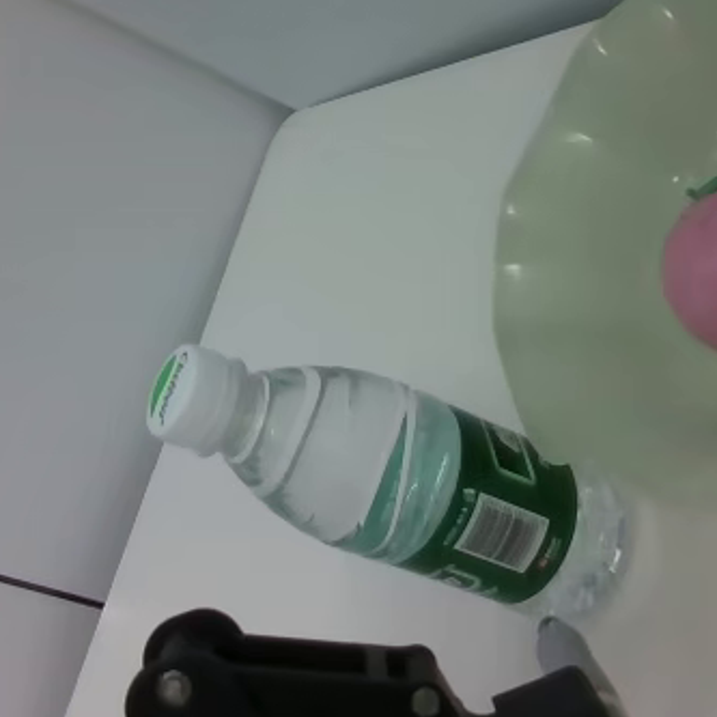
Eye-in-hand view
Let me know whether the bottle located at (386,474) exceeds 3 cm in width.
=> yes
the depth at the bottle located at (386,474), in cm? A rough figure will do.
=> 42 cm
